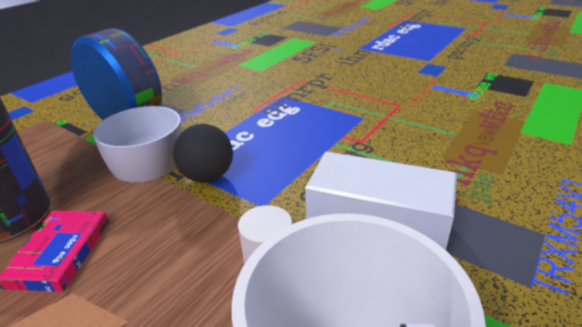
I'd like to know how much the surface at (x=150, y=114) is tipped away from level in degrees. 88 deg
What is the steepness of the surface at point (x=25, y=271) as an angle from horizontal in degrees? 0 deg
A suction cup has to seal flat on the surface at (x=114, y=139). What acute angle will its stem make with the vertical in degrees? 83 deg
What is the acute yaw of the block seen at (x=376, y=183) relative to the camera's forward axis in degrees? 68 deg
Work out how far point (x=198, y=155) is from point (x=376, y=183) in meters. 0.12 metres
